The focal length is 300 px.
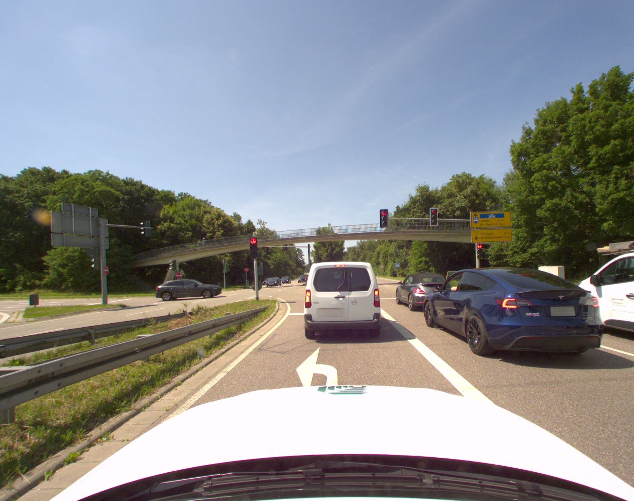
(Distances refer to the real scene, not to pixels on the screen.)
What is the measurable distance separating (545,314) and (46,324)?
57.8ft

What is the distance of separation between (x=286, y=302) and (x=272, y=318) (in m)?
6.19

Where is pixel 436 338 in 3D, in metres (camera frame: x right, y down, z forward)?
(2.71, 1.97, 6.48)

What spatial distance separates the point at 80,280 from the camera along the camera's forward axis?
4545 centimetres

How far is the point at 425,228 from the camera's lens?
131 feet

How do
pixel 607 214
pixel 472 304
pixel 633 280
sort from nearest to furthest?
1. pixel 472 304
2. pixel 633 280
3. pixel 607 214

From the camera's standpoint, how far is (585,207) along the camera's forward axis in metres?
20.3

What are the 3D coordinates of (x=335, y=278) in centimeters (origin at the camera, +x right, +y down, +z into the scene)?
(55, 79, 833)

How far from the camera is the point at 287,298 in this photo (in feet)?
63.9

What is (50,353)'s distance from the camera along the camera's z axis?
6.26 metres

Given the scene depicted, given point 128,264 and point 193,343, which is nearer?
point 193,343

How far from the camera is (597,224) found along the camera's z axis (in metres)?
18.8

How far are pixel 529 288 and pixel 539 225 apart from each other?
2828cm

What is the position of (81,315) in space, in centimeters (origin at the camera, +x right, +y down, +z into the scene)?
(-1222, 342, 1644)

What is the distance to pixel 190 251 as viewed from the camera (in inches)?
1808

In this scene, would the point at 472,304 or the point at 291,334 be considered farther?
the point at 291,334

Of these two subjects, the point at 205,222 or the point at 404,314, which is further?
the point at 205,222

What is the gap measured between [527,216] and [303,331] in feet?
82.4

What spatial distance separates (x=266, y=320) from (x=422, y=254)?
40.2m

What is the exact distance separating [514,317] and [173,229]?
55999 mm

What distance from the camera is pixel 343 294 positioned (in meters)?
6.64

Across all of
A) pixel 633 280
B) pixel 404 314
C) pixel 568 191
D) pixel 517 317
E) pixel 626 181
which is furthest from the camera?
pixel 568 191

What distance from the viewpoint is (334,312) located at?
664cm
